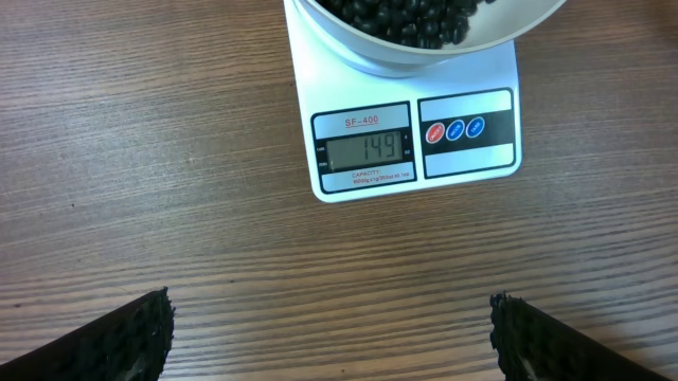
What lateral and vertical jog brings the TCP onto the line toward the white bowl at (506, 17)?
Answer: Centering the claw on the white bowl means moving it 3.6 inches to the right and 3.0 inches up.
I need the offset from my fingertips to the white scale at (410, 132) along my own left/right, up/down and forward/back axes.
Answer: Seen from the gripper's frame, the fingertips reach the white scale by moving 1.9 inches to the right, 0.2 inches up and 6.3 inches forward.
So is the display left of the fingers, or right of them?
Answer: The lateral correction needed for the display is to the right.
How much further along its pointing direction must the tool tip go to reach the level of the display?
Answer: In the gripper's forward direction, the gap from the tips to the display measures 6.1 inches.
